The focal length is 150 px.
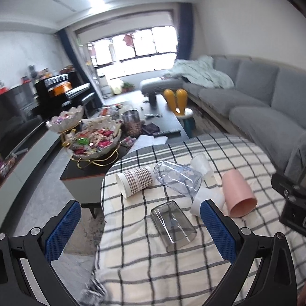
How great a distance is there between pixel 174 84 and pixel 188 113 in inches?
45.20

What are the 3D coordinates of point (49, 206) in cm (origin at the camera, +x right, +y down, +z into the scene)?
(-90.8, 46.6, 97.8)

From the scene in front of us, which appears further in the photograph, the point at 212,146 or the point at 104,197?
the point at 212,146

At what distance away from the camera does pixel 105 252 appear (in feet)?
0.837

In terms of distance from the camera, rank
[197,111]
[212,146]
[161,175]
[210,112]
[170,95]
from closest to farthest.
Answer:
[161,175] < [212,146] < [170,95] < [210,112] < [197,111]

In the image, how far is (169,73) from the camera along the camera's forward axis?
253.0 cm

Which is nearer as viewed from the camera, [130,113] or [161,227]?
[161,227]

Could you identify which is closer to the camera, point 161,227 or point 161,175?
point 161,227

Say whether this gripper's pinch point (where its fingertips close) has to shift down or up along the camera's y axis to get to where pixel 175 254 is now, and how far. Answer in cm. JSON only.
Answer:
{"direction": "down", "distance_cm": 16.4}

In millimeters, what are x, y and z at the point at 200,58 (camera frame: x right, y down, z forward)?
(988, -1881, 2334)

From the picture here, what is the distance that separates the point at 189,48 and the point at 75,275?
395.1 centimetres

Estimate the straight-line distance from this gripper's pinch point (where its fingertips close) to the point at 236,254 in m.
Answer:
0.095

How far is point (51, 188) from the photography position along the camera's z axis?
1.159 metres

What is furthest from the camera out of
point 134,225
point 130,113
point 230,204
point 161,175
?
point 130,113

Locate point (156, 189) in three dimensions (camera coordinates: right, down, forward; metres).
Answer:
(0.012, 0.101, 0.396)

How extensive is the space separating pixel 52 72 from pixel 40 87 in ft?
2.628

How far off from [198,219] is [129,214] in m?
0.169

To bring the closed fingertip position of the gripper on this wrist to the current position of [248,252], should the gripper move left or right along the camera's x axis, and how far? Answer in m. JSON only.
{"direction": "right", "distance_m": 0.060}

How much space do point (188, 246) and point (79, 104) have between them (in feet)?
8.740

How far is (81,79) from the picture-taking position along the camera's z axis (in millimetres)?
2774

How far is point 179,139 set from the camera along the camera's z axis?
755 millimetres

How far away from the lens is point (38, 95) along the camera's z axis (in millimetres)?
1646

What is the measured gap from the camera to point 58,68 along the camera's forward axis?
2318 millimetres

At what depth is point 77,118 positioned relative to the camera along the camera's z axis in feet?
1.864

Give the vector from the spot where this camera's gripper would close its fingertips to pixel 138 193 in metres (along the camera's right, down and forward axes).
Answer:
(-0.028, 0.073, 0.262)

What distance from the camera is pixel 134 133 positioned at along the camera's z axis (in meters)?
0.835

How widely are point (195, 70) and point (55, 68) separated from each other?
2.840 meters
